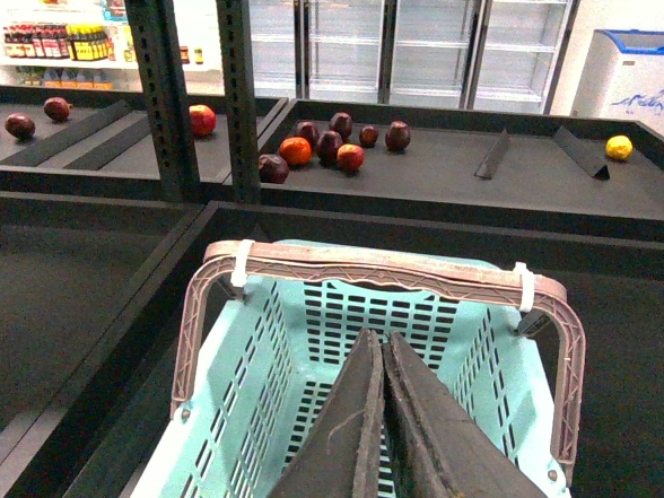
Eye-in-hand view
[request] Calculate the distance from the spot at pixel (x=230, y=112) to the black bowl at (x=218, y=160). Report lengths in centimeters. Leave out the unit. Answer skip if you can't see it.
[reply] skip
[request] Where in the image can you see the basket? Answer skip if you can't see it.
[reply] (x=249, y=366)
